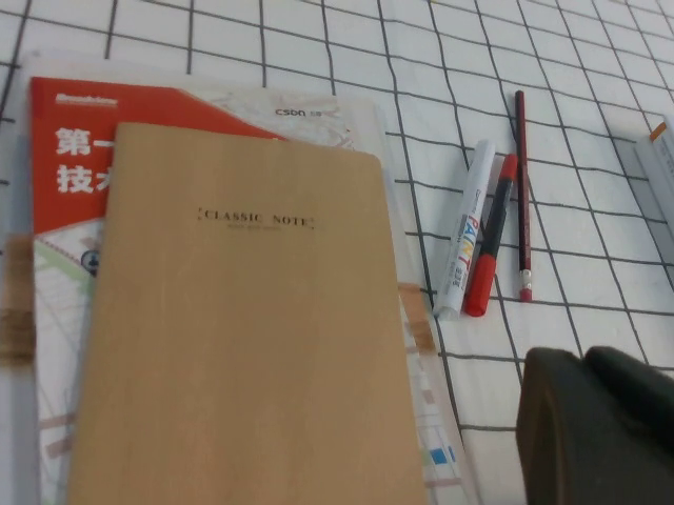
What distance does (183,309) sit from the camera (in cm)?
27.8

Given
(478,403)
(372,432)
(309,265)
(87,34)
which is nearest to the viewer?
(372,432)

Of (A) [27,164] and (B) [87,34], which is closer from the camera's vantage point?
(A) [27,164]

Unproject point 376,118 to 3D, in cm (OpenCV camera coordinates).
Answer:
(3.0, -9.6, 42.5)

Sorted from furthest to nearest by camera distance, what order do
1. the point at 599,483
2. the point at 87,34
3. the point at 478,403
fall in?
the point at 87,34 > the point at 478,403 > the point at 599,483

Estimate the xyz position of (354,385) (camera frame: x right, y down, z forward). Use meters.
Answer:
(0.010, 0.055, 0.282)

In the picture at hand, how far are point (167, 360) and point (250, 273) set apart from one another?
0.185ft

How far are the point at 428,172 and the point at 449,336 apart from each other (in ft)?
0.394

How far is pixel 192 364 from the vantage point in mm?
266

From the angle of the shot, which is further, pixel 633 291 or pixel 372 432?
pixel 633 291

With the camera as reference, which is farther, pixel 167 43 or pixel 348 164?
pixel 167 43

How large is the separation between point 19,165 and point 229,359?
0.151 m

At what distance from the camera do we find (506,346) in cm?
36.7

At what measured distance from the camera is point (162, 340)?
268 mm

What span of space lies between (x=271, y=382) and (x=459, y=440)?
111 mm

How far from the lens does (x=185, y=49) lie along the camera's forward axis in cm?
40.4

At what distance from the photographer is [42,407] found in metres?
0.246

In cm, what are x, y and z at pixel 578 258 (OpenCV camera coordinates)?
(16.4, -0.2, 42.6)

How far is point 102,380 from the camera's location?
25.3cm

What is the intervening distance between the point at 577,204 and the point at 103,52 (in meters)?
0.329

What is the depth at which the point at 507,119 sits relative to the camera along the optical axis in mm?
479

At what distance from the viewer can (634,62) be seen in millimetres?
588

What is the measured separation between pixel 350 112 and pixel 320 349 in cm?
19.1
